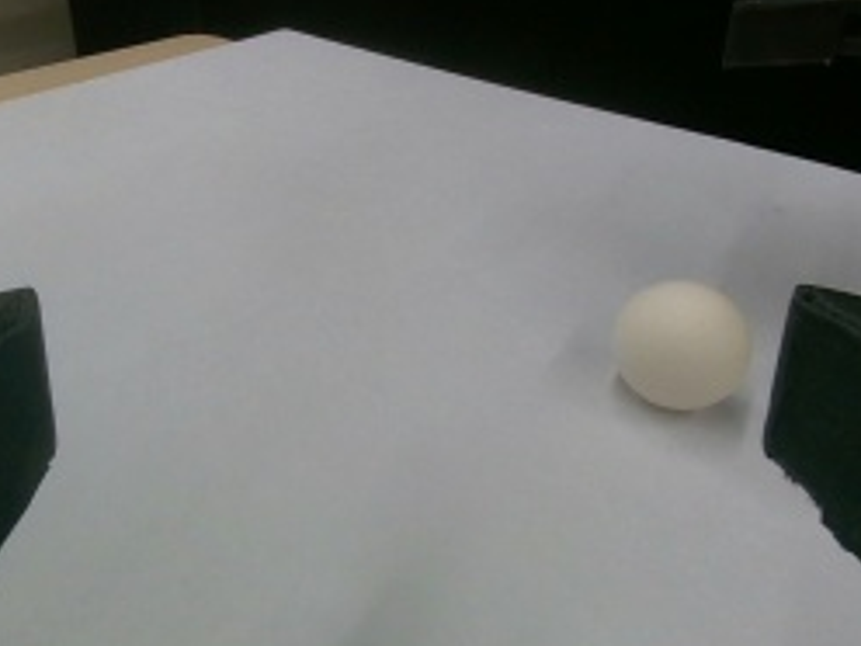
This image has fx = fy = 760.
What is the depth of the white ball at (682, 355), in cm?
23.1
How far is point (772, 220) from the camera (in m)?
0.369
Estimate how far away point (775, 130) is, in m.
0.765
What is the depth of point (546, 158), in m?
0.415
